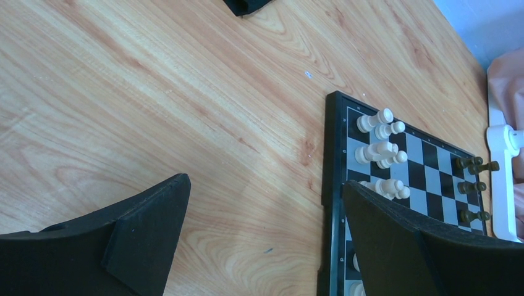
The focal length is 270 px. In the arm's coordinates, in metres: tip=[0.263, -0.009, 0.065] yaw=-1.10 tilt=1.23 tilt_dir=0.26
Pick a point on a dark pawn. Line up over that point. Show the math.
Dark pawn: pixel (492, 166)
Going straight down, the gripper lands at: (226, 195)
Offset right in the picture ≈ 0.354 m
Offset up in the picture ≈ 0.062 m
Picture right, in the arm's axes = (cos(yaw), sin(yaw)) = (cos(-1.10), sin(-1.10)) = (0.454, -0.891)
Picture up, in the arm's axes = (-sin(yaw), cos(yaw)) = (0.891, 0.454)
Move = offset right × picture right + offset up × picture up = 0.354 × (0.454, -0.891) + 0.062 × (0.891, 0.454) = (0.216, -0.287) m
New position = tip + move = (0.263, -0.009) + (0.216, -0.287) = (0.479, -0.296) m
Distance to move = √(0.216² + (-0.287)²) = 0.359 m
Already lined up (within 0.02 m)? 0.359 ≥ 0.02, so no
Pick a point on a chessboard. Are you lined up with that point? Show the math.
Chessboard: pixel (430, 174)
Going straight down, the gripper lands at: (226, 195)
Offset right in the picture ≈ 0.249 m
Offset up in the picture ≈ 0.045 m
Picture right, in the arm's axes = (cos(yaw), sin(yaw)) = (cos(-1.10), sin(-1.10)) = (0.454, -0.891)
Picture up, in the arm's axes = (-sin(yaw), cos(yaw)) = (0.891, 0.454)
Move = offset right × picture right + offset up × picture up = 0.249 × (0.454, -0.891) + 0.045 × (0.891, 0.454) = (0.153, -0.201) m
New position = tip + move = (0.263, -0.009) + (0.153, -0.201) = (0.416, -0.210) m
Distance to move = √(0.153² + (-0.201)²) = 0.253 m
Lined up (within 0.02 m)? 0.253 ≥ 0.02, so no
